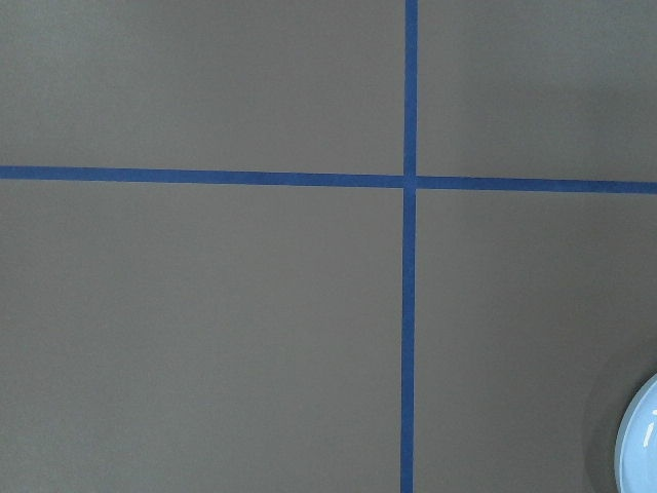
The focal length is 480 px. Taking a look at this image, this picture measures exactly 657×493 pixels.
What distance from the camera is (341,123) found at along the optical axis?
38.0 centimetres

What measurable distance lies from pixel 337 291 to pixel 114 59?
252 mm

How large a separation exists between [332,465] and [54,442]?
0.217m

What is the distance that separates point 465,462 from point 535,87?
0.309 m

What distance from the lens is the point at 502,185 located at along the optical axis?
0.386m

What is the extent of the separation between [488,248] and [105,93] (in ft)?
1.071

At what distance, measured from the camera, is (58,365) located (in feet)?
1.210

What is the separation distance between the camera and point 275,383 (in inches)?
14.82

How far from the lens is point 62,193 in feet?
1.212

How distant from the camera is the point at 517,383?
0.386 m

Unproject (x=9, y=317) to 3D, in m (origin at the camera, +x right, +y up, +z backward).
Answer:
(-0.247, -0.054, -0.367)

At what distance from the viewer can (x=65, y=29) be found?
0.370 metres

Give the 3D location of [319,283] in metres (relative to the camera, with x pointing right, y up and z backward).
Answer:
(-0.007, -0.028, -0.379)

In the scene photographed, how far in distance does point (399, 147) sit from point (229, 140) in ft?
0.445

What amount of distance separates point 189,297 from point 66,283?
0.095 m

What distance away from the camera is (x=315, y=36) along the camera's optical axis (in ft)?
1.244

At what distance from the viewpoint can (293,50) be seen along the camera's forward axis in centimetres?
37.8

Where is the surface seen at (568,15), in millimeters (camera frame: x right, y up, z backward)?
(196, 191, -389)
